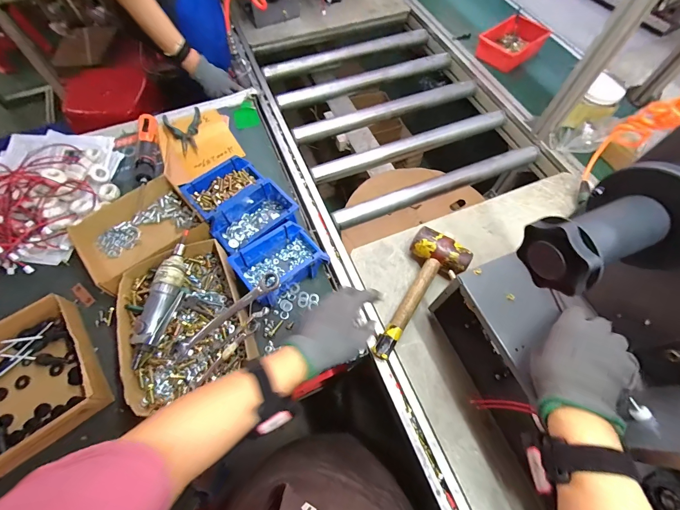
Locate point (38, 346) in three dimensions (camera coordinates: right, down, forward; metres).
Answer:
(-0.523, 0.159, 0.536)

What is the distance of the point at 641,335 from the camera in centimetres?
37.2

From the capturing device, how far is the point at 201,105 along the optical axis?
807mm

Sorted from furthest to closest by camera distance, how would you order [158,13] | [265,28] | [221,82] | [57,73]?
[57,73], [265,28], [221,82], [158,13]

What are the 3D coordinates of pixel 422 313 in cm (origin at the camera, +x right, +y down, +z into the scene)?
(15.9, 11.3, 59.4)

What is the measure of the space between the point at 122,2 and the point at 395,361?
3.203 ft

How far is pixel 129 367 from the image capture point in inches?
18.68

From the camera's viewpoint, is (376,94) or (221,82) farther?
(376,94)

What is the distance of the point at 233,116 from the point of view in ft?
2.61

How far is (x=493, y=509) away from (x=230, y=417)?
422 mm

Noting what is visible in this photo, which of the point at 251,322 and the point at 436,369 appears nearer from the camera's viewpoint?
the point at 251,322

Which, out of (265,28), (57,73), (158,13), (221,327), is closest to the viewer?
(221,327)

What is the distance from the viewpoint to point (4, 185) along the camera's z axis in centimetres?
60.5

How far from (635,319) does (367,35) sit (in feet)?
3.88

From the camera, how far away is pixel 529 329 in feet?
1.32

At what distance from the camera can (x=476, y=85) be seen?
924 millimetres

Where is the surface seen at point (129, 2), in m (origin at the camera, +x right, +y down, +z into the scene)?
(-0.476, -0.571, 0.697)

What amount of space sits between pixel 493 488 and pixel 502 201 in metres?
0.56

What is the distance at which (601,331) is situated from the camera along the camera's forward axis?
0.35 metres

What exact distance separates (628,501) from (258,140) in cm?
81.8

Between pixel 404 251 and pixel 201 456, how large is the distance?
1.619 ft

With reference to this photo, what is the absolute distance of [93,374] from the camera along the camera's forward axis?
1.598 ft

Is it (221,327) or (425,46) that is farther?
(425,46)
